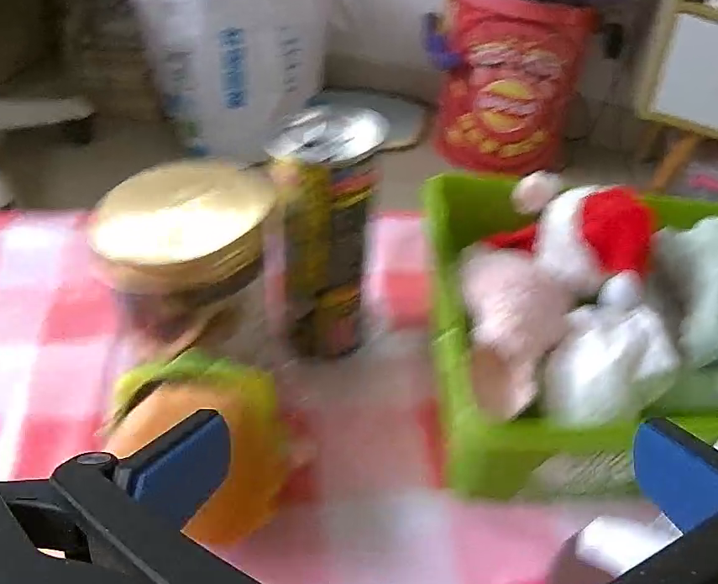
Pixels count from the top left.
The surface at column 484, row 423 has a depth from the camera of 24.3 cm.
The camera's distance to the surface at column 265, row 576 comes out to 25.5 cm.
The distance from the surface at column 67, row 175 to the surface at column 584, row 121 is 102.6 cm.
The surface at column 329, row 280 sits 31.8 cm from the camera.
For the surface at column 584, row 121 versus the surface at column 121, row 321, the deeper object is the surface at column 584, row 121.
The picture puts the surface at column 449, row 576 at a depth of 25.7 cm.
